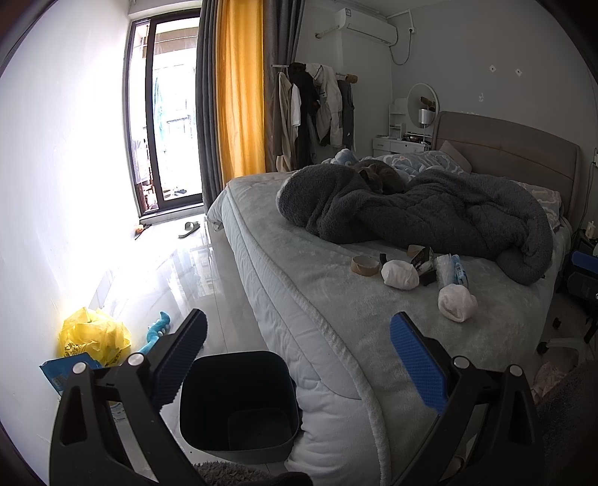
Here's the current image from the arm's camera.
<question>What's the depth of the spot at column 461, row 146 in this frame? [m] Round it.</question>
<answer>The spot at column 461, row 146 sits about 1.5 m away.</answer>
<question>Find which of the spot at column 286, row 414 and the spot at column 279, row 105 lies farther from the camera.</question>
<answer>Looks like the spot at column 279, row 105.</answer>
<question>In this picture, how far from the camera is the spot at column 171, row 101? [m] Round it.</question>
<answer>Depth: 1.7 m.</answer>
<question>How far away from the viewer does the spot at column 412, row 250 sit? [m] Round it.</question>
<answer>About 0.5 m.</answer>
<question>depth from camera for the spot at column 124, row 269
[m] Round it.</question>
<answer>It's about 1.2 m away.</answer>
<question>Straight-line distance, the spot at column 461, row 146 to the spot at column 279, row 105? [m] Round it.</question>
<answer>Straight line: 1.7 m.</answer>
